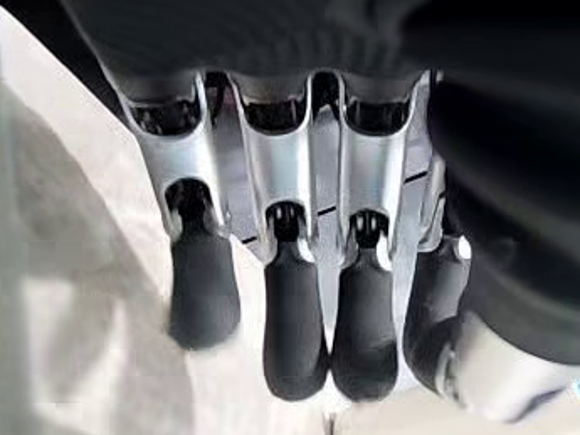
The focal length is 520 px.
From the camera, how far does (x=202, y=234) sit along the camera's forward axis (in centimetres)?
12.6

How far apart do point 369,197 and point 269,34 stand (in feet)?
0.220

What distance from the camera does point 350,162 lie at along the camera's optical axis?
12.9cm

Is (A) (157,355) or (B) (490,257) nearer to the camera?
(B) (490,257)

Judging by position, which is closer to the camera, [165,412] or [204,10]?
[204,10]

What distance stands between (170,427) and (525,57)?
11.5 cm

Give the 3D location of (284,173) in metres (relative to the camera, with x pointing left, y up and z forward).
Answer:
(0.001, 0.010, 0.132)

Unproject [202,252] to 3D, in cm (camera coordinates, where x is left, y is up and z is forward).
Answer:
(2.1, -0.8, 12.5)

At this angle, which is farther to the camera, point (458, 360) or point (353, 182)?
point (353, 182)

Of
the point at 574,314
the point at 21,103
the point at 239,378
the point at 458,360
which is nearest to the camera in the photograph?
the point at 574,314

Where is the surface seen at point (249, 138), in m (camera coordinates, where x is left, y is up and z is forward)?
(0.010, 0.018, 0.130)

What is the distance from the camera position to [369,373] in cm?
12.0

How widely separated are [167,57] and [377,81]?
49mm

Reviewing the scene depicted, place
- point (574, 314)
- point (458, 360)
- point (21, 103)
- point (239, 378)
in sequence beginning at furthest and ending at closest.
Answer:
point (239, 378)
point (21, 103)
point (458, 360)
point (574, 314)

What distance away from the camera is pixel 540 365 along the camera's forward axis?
0.256 ft

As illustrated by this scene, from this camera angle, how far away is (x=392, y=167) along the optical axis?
0.127m

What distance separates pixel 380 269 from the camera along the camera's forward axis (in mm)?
133

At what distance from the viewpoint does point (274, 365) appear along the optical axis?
12.5 cm

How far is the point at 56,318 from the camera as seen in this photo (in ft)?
0.338

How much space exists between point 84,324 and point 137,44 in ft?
0.191

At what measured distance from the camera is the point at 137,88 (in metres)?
0.105

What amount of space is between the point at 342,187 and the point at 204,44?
6.6 cm
